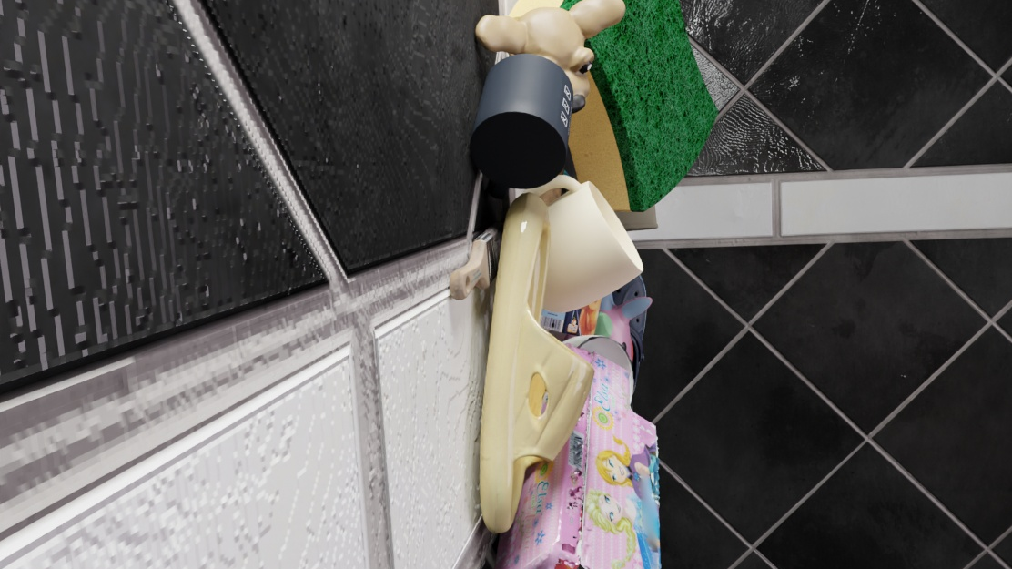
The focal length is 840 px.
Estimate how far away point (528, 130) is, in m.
0.611
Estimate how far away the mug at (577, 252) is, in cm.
74.5
